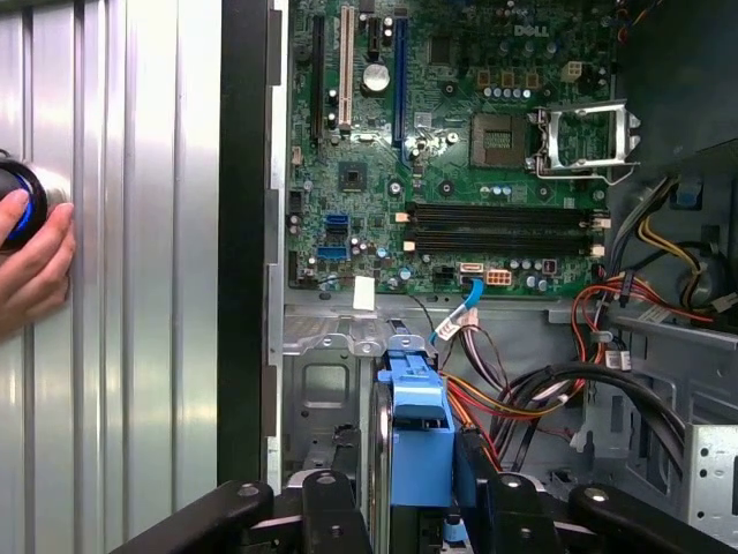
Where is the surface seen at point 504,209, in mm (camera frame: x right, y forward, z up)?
(104, 350, 56)

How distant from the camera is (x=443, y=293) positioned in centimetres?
36.5

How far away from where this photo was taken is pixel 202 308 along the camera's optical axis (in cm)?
37.0

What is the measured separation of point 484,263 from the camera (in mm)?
354

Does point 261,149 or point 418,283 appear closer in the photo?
point 261,149

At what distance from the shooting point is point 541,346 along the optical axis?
372 millimetres

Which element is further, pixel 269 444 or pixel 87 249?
pixel 87 249

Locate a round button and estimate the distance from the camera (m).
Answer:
(23, 185), 0.335 m

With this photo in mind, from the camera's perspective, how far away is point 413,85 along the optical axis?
0.351m

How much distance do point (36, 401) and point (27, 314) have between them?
74mm

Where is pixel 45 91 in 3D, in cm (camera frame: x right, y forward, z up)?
(-25.8, 35.9, 15.2)

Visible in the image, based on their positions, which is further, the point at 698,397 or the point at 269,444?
the point at 698,397

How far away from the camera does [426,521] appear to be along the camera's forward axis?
0.508ft

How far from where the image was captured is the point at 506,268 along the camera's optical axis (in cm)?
35.5

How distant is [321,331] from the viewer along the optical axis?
9.84 inches

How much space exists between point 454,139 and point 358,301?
15.2 cm

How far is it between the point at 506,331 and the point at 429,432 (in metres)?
0.240

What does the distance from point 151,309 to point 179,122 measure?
0.498 feet
